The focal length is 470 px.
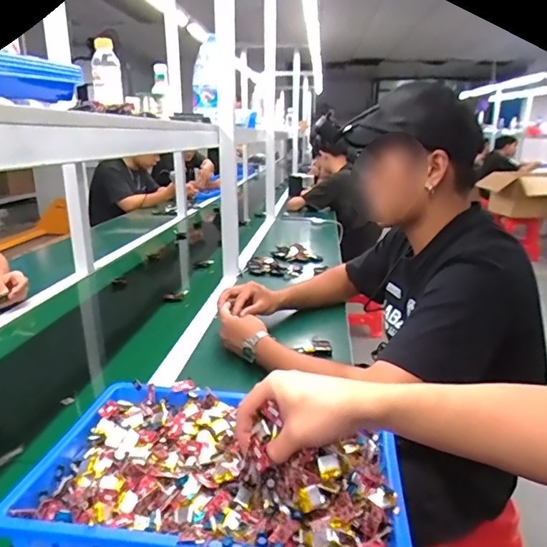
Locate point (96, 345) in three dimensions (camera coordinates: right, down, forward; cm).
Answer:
(-51.4, 20.9, 135.7)

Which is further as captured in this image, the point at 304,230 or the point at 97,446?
the point at 304,230

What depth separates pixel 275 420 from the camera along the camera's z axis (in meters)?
0.445

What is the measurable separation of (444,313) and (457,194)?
246 millimetres

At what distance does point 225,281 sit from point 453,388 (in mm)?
881

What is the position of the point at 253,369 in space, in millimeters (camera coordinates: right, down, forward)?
(-35, 168, 821)

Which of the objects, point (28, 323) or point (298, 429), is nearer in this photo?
point (298, 429)

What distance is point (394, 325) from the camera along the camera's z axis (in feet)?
3.033

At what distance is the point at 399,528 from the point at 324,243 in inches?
57.99

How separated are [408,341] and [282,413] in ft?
0.898

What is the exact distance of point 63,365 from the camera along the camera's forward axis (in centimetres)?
131.1

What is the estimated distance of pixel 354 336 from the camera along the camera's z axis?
2485mm

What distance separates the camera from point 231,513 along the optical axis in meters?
0.440

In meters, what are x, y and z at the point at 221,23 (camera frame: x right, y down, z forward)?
(-0.122, -0.590, 1.101)

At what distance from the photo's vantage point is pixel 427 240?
815 millimetres

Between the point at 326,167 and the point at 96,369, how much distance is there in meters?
1.511

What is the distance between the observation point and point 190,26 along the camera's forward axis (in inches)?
80.87

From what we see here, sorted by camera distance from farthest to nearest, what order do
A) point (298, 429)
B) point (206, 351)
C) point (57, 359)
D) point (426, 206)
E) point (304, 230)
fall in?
point (304, 230), point (57, 359), point (206, 351), point (426, 206), point (298, 429)

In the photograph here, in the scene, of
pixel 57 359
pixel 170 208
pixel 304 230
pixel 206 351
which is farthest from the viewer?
pixel 170 208

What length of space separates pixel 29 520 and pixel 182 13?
6.376 feet

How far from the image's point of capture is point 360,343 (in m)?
2.487

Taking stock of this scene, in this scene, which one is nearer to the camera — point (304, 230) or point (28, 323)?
point (28, 323)

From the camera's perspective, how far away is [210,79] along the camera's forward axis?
4.063 ft
